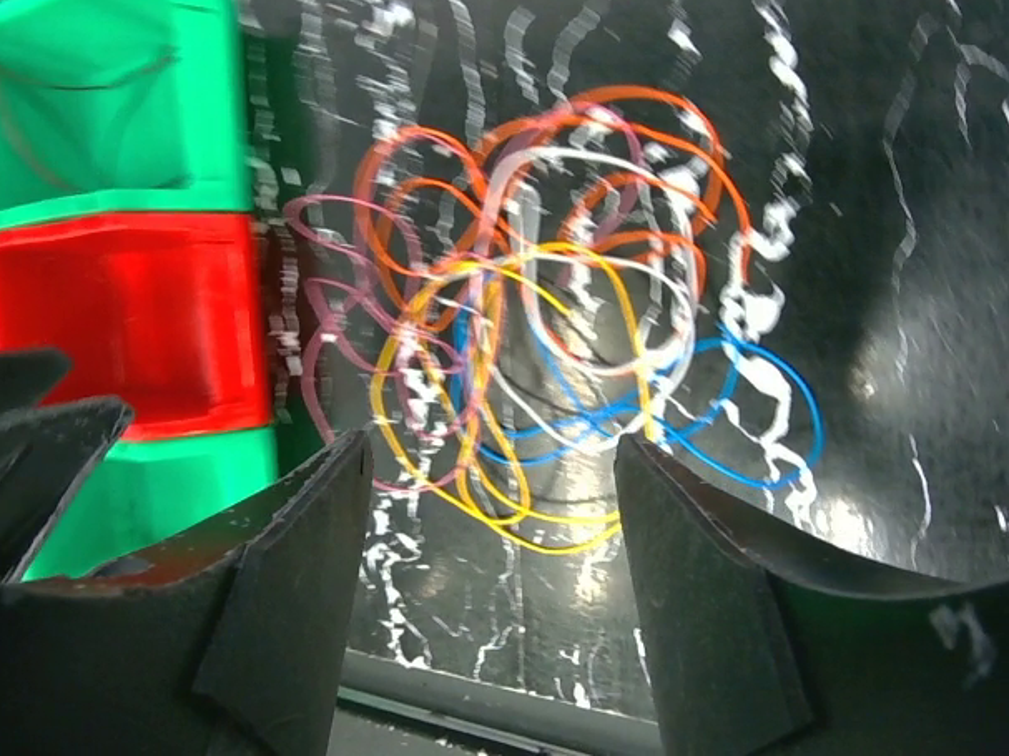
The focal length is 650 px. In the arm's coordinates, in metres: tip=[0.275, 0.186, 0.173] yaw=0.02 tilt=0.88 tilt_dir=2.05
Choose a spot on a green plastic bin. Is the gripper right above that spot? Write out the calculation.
Green plastic bin: at (103, 75)
Spot straight below the gripper: (668, 373)
Gap right in the image ≈ -0.370 m
Gap up in the image ≈ 0.184 m
Image right, in the arm's axes = (cos(yaw), sin(yaw)) = (cos(0.02), sin(0.02)) = (1.000, 0.020)
Image up, in the arm's axes = (-sin(yaw), cos(yaw)) = (-0.020, 1.000)
Move = gap right * image right + gap up * image up = -0.370 * (1.000, 0.020) + 0.184 * (-0.020, 1.000) = (-0.374, 0.177) m
Goal = tip + move = (0.275, 0.186) + (-0.374, 0.177) = (-0.099, 0.363) m
Length of the move = sqrt((-0.374)^2 + 0.177^2) = 0.414 m
Lined up (within 0.02 m)? 0.414 >= 0.02, so no
